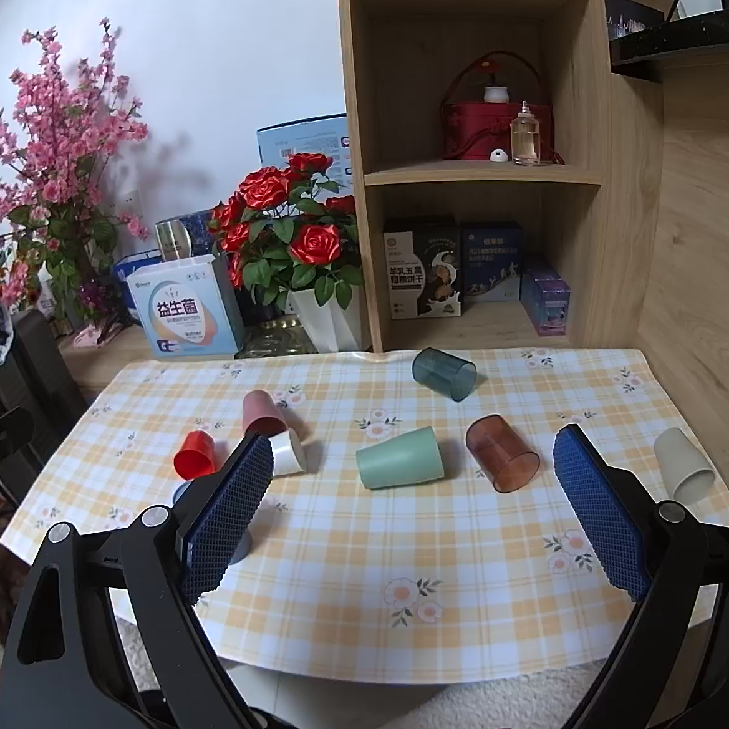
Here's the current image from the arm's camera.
### Pushing the dark teal cup seen at (x=444, y=373) over toward the beige cup seen at (x=683, y=464): left or right, camera view?
1) right
2) left
1)

### Which way would a fan aimed from the dark teal cup seen at (x=444, y=373) at the beige cup seen at (x=683, y=464) push the air, right or left as seen by the camera?
1) left
2) right
2)

